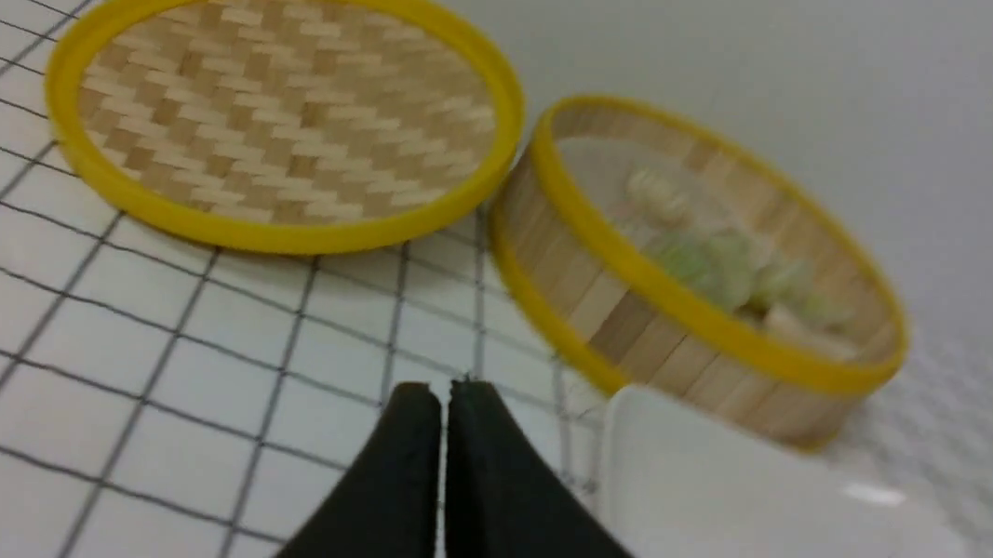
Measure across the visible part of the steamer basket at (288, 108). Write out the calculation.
Physical size: about 24.8 cm
Edge pixels: (50, 111), (520, 111)
Apparent size = 520 - 50 = 470 px
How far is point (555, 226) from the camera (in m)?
0.452
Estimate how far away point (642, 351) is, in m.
0.430
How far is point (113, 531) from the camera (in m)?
0.270
